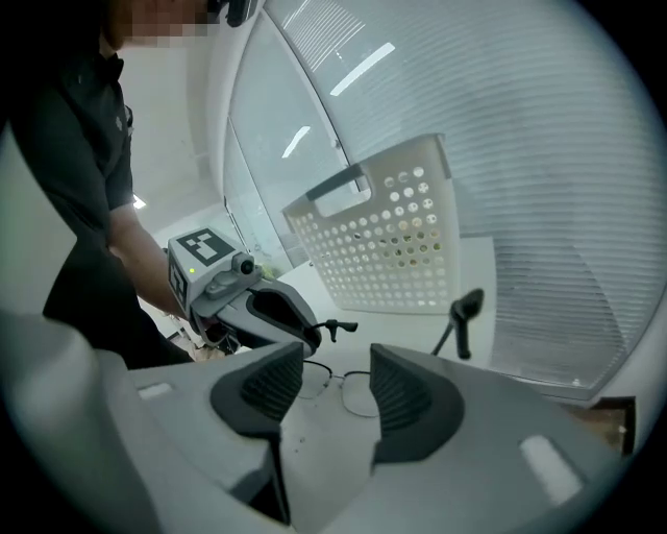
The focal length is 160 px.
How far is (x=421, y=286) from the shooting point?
0.614ft

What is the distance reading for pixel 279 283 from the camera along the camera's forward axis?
0.203 meters

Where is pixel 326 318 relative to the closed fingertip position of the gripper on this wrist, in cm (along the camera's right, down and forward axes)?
(-0.9, 5.4, 19.6)

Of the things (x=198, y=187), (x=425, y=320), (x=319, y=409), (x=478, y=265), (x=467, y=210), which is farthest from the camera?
(x=198, y=187)

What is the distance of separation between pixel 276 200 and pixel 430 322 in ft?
4.375

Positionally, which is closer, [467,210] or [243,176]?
[467,210]

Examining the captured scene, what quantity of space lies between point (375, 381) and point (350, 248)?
0.163m

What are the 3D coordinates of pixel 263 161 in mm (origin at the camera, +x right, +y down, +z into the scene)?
(-565, -821, 1047)

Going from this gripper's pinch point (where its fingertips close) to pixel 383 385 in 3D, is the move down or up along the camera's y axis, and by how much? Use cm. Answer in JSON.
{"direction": "down", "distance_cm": 1.9}

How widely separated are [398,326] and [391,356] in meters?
0.154

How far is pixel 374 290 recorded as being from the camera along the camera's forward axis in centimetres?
23.3

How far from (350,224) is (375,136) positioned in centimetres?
45.5

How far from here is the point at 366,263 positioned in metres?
0.216

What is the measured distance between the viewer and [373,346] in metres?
0.095

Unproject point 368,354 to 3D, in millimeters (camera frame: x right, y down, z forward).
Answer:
(45, 119, 190)

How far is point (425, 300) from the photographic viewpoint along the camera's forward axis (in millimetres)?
194

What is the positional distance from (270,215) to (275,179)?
47.8 centimetres

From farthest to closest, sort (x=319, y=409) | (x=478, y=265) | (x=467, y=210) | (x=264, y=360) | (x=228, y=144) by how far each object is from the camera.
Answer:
1. (x=228, y=144)
2. (x=467, y=210)
3. (x=478, y=265)
4. (x=319, y=409)
5. (x=264, y=360)

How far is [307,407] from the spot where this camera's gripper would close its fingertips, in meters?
0.121

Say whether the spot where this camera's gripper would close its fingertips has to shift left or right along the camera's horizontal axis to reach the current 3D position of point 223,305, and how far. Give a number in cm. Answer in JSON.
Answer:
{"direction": "left", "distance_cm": 10.7}

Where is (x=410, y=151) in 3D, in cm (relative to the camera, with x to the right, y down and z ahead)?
(7.0, -10.5, 11.9)

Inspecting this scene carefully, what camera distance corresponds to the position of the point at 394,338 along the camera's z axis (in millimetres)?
196

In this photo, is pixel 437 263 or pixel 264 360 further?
pixel 437 263

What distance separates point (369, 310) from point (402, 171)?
0.215 m

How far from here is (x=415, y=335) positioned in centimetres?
18.5

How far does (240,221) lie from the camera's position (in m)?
2.737

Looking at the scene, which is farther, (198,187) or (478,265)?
(198,187)
